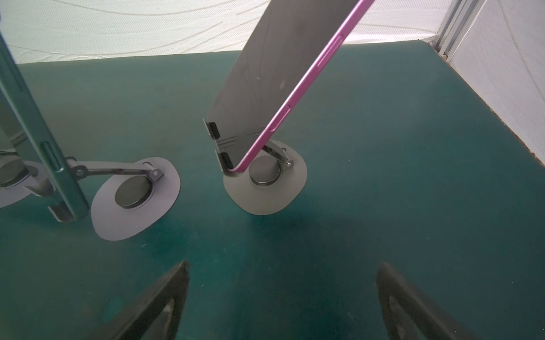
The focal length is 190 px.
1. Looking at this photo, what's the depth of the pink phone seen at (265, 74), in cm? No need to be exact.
About 12 centimeters
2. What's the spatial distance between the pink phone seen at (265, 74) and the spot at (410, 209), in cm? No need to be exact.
About 16 centimeters
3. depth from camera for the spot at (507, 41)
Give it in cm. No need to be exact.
About 27 centimeters
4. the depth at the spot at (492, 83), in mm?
About 294 millimeters
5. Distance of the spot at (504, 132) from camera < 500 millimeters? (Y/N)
Y
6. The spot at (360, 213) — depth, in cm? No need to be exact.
About 17 centimeters
